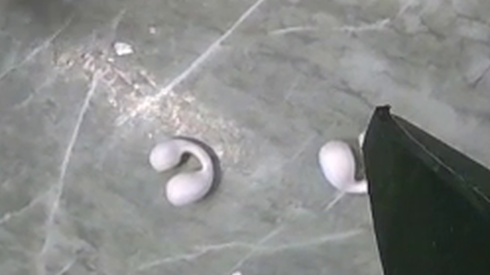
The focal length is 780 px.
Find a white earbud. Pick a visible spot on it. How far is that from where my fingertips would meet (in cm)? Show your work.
Where the fingertips would meet: pixel (142, 129), depth ≈ 14.9 cm
White earbud: pixel (191, 185), depth ≈ 30.8 cm
Forward = object depth - fingertip depth = 30.8 - 14.9 = 15.9 cm
Right of the fingertips ≈ 1.4 cm
Down from the fingertips ≈ 4.2 cm
Straight-line distance = sqrt(forward^2 + right^2 + down^2) = sqrt(15.9^2 + 1.4^2 + 4.2^2) = 16.5 cm
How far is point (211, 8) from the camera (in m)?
0.317
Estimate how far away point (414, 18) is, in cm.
28.9
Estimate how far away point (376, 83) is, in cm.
29.4
